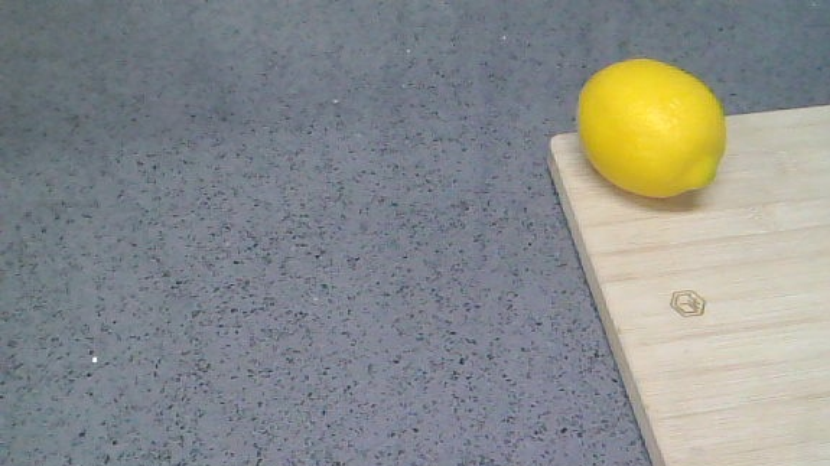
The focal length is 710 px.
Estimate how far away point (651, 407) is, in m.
0.32
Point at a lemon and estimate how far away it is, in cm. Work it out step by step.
Location: (650, 119)
Edges: (578, 127), (723, 127)
Size in pixels = 723 - 578 = 145 px
Real size ≈ 7.5 cm
Depth = focal length × real size / size in pixels = 710 × 7.5 / 145 = 36.7 cm
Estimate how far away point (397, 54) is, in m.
0.52
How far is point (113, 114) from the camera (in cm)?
47.6
